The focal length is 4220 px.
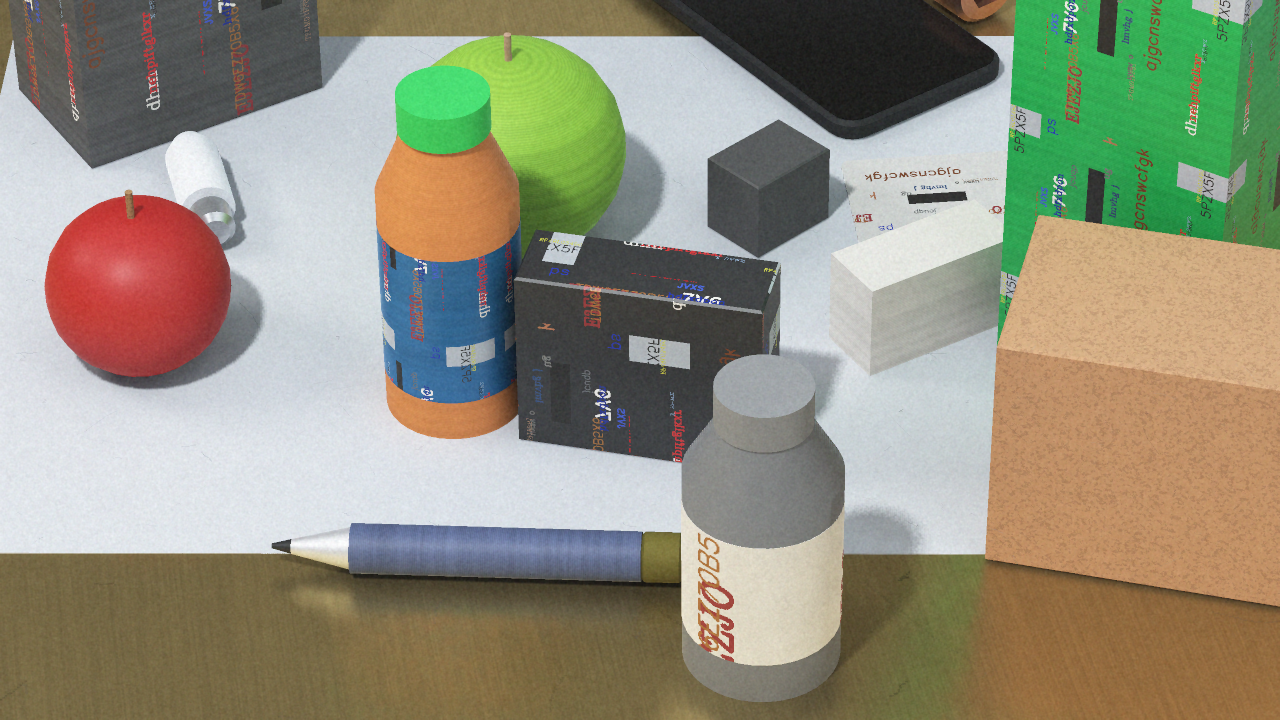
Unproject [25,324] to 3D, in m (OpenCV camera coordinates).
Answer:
(-0.208, -0.012, 1.432)

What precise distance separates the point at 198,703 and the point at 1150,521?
29.8cm

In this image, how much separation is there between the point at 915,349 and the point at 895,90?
146 mm

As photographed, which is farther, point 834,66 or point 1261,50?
point 834,66

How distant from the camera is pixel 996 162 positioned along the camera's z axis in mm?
1500

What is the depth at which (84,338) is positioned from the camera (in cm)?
138.2

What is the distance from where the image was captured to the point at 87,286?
1.374m

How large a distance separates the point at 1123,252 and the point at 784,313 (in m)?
0.157

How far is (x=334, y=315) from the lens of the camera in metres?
1.434

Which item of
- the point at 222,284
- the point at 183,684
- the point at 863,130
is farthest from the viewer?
the point at 863,130

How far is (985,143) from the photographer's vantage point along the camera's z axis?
1.510 metres

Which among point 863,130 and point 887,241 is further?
point 863,130

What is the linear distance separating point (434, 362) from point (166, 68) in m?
0.198

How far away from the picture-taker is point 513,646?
4.272 ft

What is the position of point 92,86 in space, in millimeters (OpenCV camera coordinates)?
(-192, -96, 1482)

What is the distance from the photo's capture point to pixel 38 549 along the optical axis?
4.395 feet

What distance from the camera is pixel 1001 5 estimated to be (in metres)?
1.573
